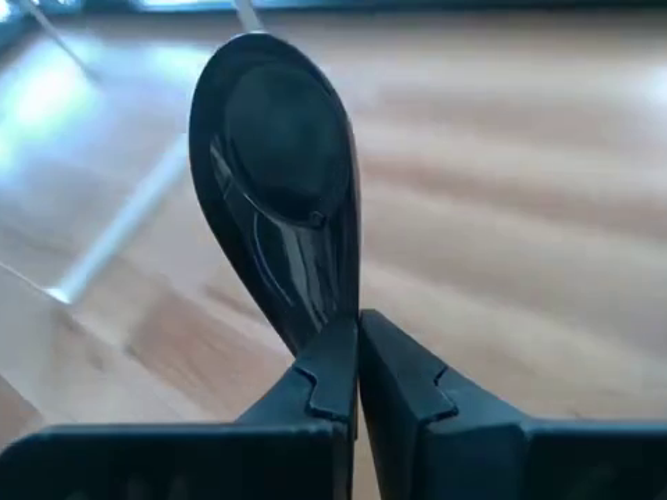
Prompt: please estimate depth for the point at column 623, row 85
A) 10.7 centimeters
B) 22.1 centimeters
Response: B

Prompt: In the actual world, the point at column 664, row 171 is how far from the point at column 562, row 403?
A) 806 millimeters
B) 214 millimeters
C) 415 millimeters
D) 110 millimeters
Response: D

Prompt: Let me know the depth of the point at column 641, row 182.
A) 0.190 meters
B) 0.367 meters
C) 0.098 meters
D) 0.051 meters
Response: A

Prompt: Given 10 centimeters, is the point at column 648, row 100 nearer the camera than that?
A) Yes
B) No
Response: B

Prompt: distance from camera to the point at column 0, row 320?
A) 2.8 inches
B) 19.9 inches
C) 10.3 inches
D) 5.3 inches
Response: C

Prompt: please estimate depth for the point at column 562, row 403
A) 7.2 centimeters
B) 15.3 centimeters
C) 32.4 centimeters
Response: B

